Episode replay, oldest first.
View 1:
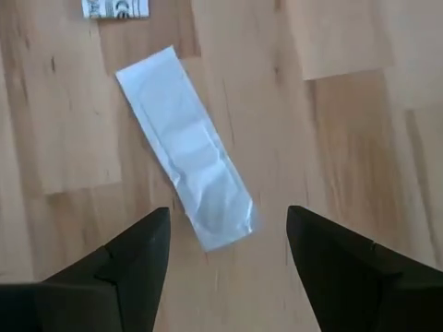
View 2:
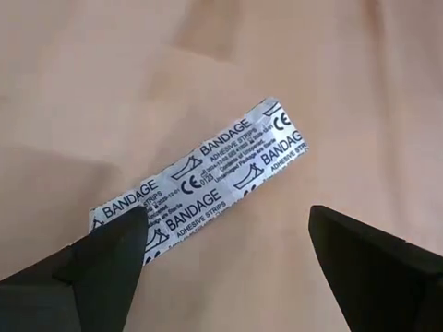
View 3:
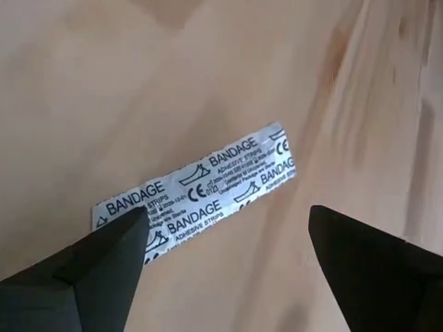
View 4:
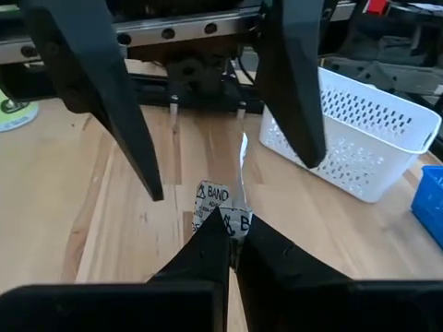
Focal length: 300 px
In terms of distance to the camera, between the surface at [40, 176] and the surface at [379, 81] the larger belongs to the surface at [379, 81].
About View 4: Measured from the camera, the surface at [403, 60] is 126.7 in away.
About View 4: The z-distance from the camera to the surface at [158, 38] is 5.3 in.
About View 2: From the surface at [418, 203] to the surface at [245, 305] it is 3.2 in.
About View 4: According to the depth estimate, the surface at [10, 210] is 10.7 in from the camera.
